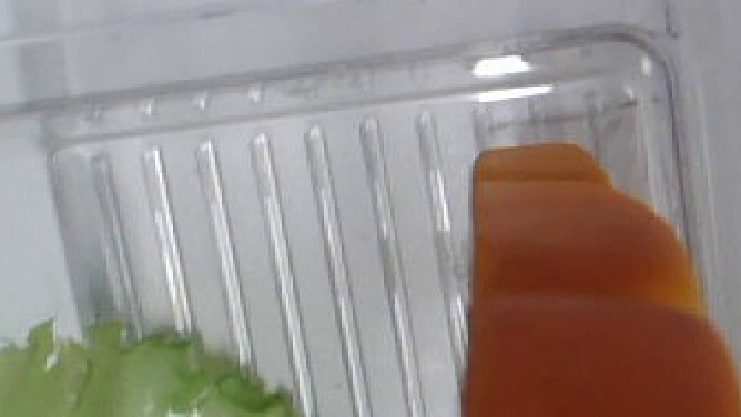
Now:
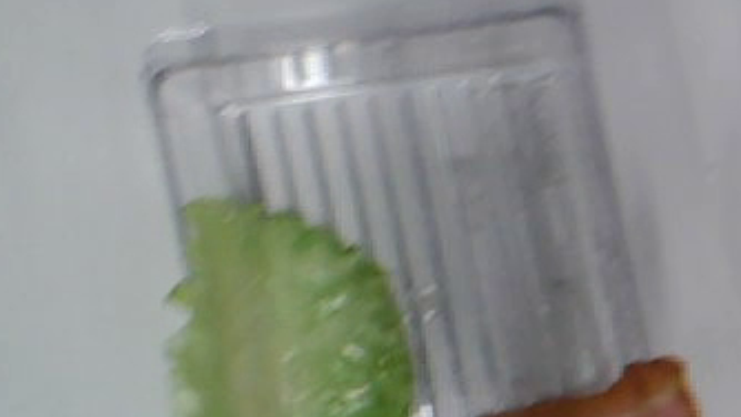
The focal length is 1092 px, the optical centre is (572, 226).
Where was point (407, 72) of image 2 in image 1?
[373, 95]
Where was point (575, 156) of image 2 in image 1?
hidden
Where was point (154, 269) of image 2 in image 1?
out of view
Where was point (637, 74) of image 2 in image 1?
out of view
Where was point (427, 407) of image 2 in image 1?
out of view
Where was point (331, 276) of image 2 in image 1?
out of view
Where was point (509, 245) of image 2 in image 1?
hidden
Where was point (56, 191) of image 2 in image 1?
out of view
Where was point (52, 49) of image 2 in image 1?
out of view
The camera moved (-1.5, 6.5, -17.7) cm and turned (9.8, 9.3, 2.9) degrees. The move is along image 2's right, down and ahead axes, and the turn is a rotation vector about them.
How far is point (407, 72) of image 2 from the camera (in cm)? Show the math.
Same point in image 1: (373, 95)
Lens distortion: small
Without the rotation = (373, 95) rotated by (-9.8, -9.3, -2.9) degrees = (182, 296)
Shift in x = 182 − 407 = -225 px
Pixels from centre = 182 − 572 = -390 px
Depth = (focal length × move right − pixels from centre × move ahead) / shift = (1092 × (-1.5) − (-390) × (-17.7)) / (-225) = (-1638 − 6903) / (-225) = -8541 / (-225) = 38.0 cm
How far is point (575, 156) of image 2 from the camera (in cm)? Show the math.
Same point in image 1: hidden, so can't triangulate
Depth ≈ 38.2 cm
